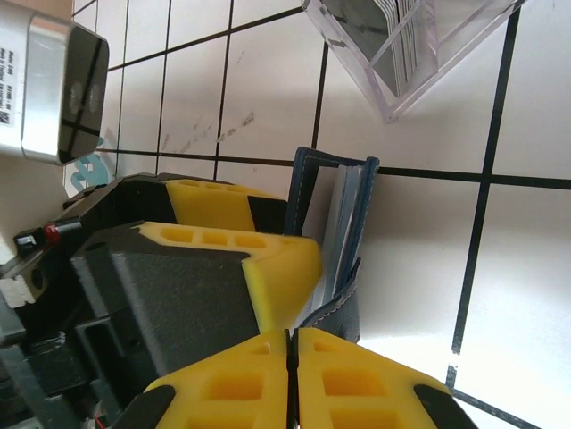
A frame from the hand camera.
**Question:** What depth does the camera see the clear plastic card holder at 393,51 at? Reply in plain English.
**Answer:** Depth: 14.4 cm.

